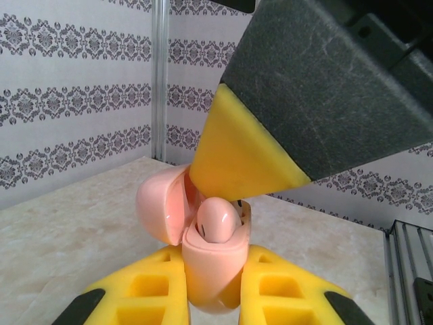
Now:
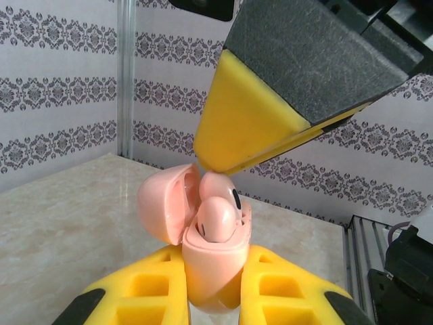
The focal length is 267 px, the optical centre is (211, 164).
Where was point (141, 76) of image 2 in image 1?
[174, 82]
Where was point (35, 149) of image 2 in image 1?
[77, 153]
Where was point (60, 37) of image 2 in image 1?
[100, 48]
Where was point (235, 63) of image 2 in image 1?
moved
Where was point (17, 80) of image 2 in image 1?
[63, 89]
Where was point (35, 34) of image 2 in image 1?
[79, 46]
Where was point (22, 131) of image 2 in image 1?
[66, 135]
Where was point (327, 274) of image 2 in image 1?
[367, 281]
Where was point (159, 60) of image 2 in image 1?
[191, 65]
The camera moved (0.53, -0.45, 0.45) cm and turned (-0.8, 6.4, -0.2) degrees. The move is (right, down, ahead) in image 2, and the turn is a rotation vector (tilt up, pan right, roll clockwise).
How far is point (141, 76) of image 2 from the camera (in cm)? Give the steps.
Match in image 1: (174, 82)
Lens distortion: small
With the camera's turn undone = (174, 82) rotated by (0.8, -6.4, 0.2) degrees = (143, 76)
Shift in x = 143 − 141 = 2 px, too small to triangulate
Depth by eye ≈ 82.1 cm
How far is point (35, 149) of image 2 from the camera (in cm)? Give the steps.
Match in image 1: (77, 153)
Lens distortion: small
With the camera's turn undone = (77, 153) rotated by (0.8, -6.4, 0.2) degrees = (37, 148)
Shift in x = 37 − 35 = 2 px, too small to triangulate
Depth by eye ≈ 63.9 cm
